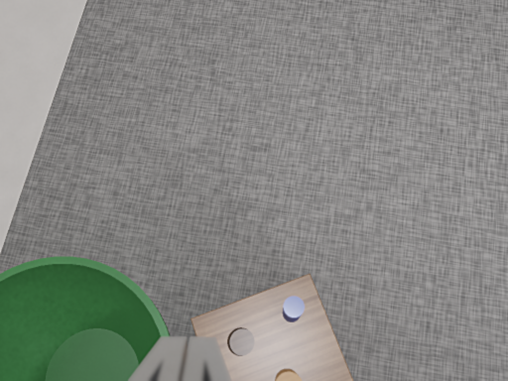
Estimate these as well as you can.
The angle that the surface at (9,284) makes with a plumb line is 9 degrees.
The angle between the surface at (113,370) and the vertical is 90 degrees.
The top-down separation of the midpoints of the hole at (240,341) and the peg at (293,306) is 3.0 cm.
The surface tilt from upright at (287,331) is 90 degrees.
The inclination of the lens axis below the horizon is 72 degrees.
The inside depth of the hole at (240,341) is 1.4 cm.
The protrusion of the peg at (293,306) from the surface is 3.9 cm.
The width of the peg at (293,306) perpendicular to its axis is 0.9 cm.
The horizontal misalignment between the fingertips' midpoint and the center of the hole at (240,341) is 0.5 cm.
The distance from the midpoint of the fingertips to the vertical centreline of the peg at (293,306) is 3.1 cm.
